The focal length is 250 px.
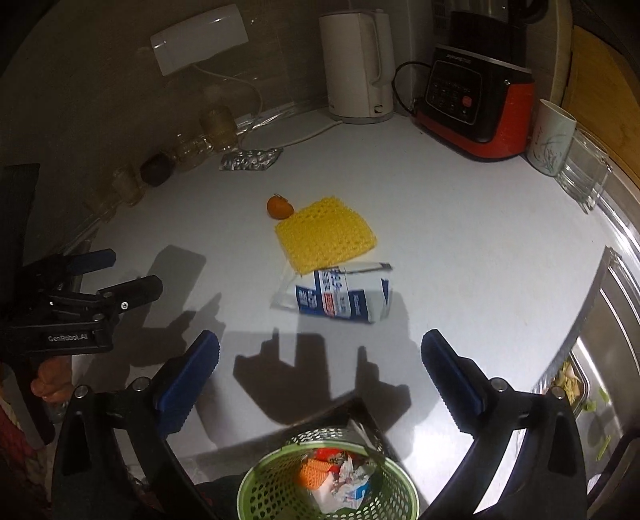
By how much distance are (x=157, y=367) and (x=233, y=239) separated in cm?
18.4

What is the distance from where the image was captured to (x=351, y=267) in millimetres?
237

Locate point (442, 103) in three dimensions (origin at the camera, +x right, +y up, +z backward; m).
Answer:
(0.216, 0.281, -0.324)

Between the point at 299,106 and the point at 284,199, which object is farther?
the point at 299,106

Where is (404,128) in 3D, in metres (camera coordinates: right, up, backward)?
(0.171, 0.271, -0.419)

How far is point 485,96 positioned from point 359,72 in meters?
0.235

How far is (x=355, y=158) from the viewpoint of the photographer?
36.8 cm

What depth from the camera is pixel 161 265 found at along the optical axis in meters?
0.298

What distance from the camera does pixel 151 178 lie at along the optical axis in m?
0.423

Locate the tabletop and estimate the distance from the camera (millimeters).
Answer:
(460, 248), 240 millimeters

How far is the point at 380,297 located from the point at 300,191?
199mm

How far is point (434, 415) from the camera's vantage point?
0.507 feet

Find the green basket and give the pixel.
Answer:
[260,476]

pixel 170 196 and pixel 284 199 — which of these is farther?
pixel 170 196

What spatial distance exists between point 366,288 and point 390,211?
121mm

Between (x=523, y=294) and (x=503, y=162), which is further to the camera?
(x=503, y=162)

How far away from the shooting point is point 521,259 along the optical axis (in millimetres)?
217

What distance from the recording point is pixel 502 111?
0.246 metres

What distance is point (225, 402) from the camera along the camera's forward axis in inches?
7.27
